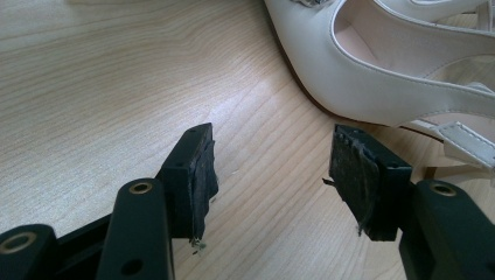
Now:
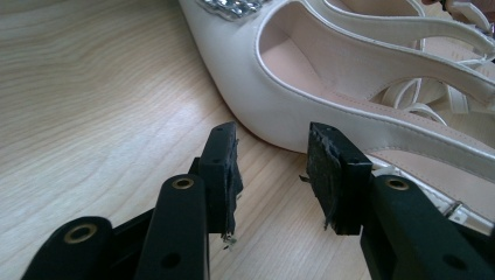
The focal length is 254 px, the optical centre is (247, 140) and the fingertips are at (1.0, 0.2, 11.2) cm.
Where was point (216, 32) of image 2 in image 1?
[296, 16]
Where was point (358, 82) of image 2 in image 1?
[415, 63]
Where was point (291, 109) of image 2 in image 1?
[360, 80]
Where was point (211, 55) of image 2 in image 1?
[290, 36]
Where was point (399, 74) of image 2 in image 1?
[460, 53]
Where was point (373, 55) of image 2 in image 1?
[433, 38]
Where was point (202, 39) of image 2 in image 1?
[282, 22]
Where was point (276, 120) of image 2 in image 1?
[344, 91]
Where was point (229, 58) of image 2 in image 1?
[306, 38]
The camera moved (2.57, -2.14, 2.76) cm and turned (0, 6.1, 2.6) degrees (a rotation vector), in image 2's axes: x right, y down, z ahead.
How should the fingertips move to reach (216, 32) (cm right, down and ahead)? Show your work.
Match in image 1: (296, 16)
Lens distortion: small
Corrected for the turn = (296, 16) rotated by (0, -6.1, -2.6) degrees = (263, 16)
Disparity in x = 263 - 216 = 47 px
Pixels from centre = 263 - 247 = 16 px
Depth = (focal length * move right - pixels from centre * move ahead) / disparity = (254 * 2.57 - 16 * 2.76) / 47 = (652.78 - 44.16) / 47 = 608.62 / 47 = 12.9 cm
Right of the camera = (x - centre x) * depth / focal length = (216 - 247) * 12.9 / 254 = -1.6 cm
Down from the camera = (y - centre y) * depth / focal length = (32 - 140) * 12.9 / 254 = -5.5 cm
From the fingertips = (right, down, depth) - fingertips = (-1.6, -5.5, 12.9) - (1.0, 0.2, 11.2) = (-2.6, -5.7, 1.7) cm
Between the fingers? no
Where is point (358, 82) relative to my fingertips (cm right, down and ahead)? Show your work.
Match in image 1: (415, 63)
Lens distortion: small
Corrected for the turn = (415, 63) rotated by (0, -6.1, -2.6) degrees = (375, 61)
Disparity in y = 61 - 82 = -21 px
Pixels from centre = 61 - 140 = -79 px
Depth = (focal length * move down - pixels from centre * move ahead) / disparity = (254 * (-2.14) - (-79) * 2.76) / (-21) = (-543.56 - (-218.04)) / (-21) = -325.52 / (-21) = 15.5 cm
Right of the camera = (x - centre x) * depth / focal length = (358 - 247) * 15.5 / 254 = 6.8 cm
Down from the camera = (y - centre y) * depth / focal length = (82 - 140) * 15.5 / 254 = -3.5 cm
From the fingertips = (right, down, depth) - fingertips = (6.8, -3.5, 15.5) - (1.0, 0.2, 11.2) = (5.8, -3.7, 4.3) cm
Between the fingers? no
